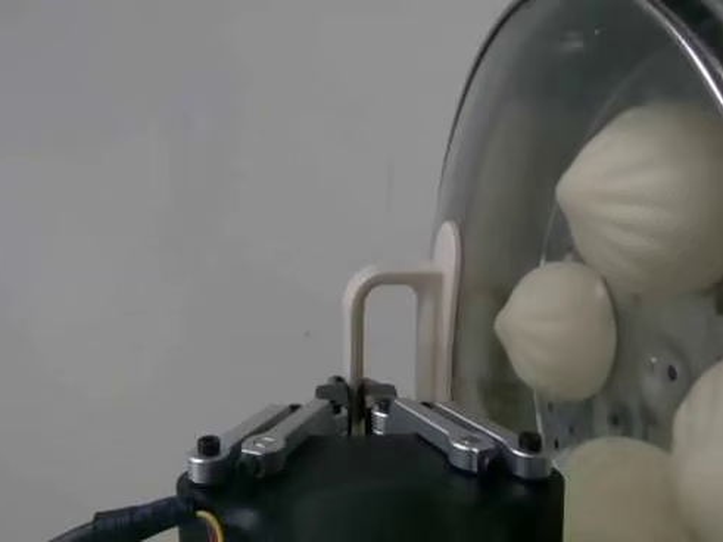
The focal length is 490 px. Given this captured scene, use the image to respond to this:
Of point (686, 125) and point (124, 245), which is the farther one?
point (124, 245)

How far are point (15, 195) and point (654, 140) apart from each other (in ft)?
1.874

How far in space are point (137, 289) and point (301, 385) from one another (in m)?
0.208

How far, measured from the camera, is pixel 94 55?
48.1 centimetres

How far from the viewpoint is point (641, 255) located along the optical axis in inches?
7.91

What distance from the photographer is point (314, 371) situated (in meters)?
0.533

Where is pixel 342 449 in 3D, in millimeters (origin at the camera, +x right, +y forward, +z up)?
(-7, 164, -61)

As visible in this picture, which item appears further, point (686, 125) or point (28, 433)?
point (28, 433)

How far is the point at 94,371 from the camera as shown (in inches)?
20.54

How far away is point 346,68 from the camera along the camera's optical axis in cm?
49.9

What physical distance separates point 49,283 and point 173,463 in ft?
0.802

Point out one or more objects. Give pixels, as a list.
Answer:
- round glass lid (501, 177)

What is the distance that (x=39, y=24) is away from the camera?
474 mm

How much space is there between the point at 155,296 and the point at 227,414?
0.505 feet

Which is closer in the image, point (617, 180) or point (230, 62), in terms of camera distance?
point (617, 180)

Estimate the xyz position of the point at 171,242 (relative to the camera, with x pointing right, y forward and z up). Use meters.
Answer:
(-0.205, 0.508, 0.031)

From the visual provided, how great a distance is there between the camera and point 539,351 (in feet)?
0.867

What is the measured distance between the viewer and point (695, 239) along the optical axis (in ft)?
0.635
